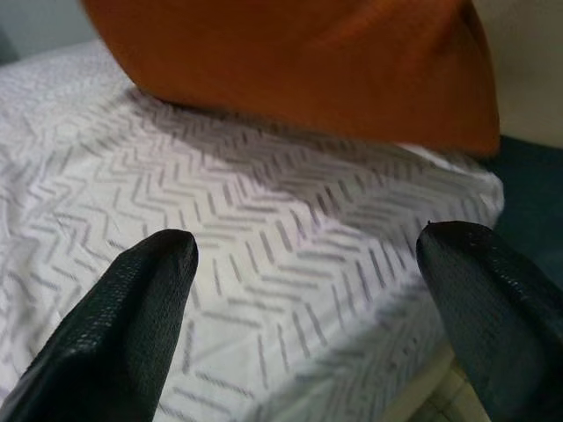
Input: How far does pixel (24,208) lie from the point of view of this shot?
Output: 34.6 cm
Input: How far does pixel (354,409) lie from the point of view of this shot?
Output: 28.2 cm
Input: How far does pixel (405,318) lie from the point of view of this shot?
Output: 28.3 cm
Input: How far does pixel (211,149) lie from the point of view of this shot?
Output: 40.1 cm
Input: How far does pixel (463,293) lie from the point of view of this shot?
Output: 7.8 cm
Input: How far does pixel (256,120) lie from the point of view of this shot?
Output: 44.4 cm
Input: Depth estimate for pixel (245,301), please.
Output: 25.1 cm
